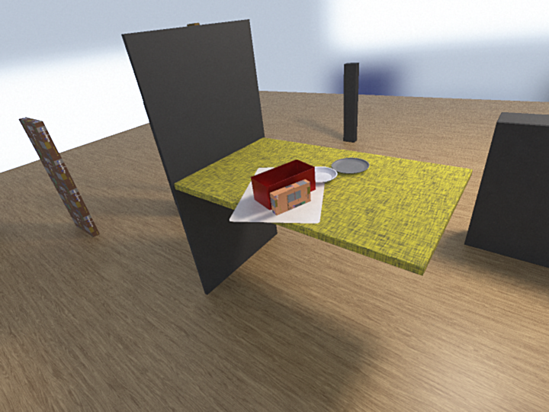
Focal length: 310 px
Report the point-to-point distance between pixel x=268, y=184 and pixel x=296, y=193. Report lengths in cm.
16.5 centimeters
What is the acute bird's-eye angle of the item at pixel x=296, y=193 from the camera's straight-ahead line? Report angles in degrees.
63 degrees
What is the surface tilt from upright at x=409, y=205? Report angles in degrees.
90 degrees
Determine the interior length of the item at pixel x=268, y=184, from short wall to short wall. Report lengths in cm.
21.7 centimeters
